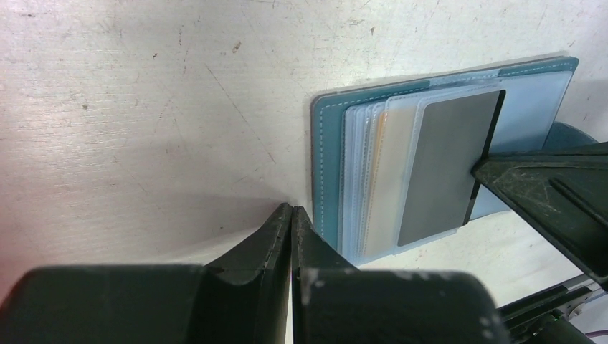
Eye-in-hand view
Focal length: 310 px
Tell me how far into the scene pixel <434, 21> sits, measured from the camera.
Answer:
Pixel <434, 21> sits about 13.2 cm away.
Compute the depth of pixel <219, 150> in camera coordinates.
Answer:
I'd estimate 12.3 cm.
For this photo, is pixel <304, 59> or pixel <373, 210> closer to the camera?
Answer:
Pixel <304, 59>.
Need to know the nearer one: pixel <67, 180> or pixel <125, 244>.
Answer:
Pixel <67, 180> is the nearer one.
